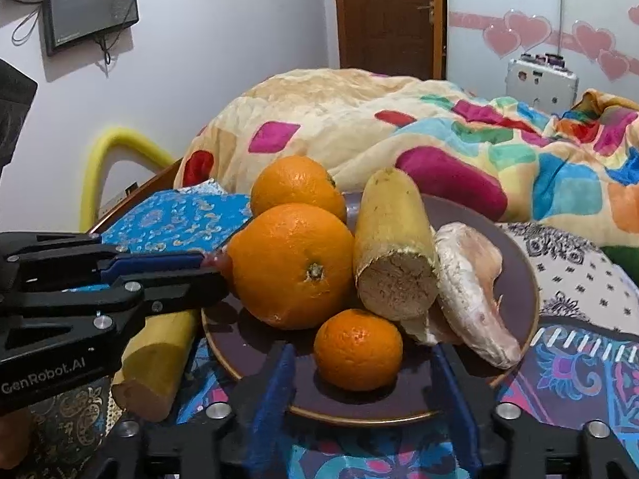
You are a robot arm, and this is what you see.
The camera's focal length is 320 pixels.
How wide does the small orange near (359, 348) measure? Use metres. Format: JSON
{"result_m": 0.036}
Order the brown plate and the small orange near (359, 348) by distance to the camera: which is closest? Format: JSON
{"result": "small orange"}
